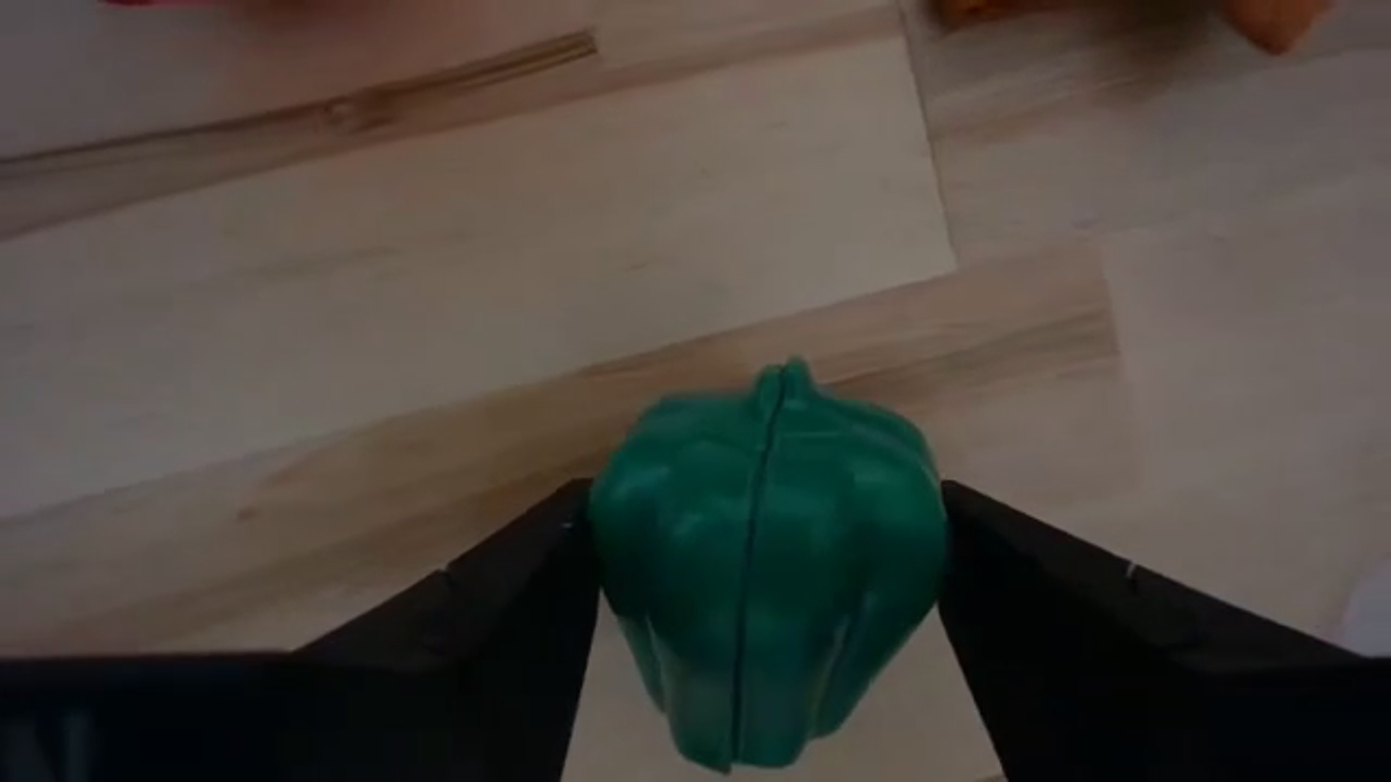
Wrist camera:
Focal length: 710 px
| width across the green toy pepper | 4.3 cm |
| the green toy pepper range from camera | 8.0 cm |
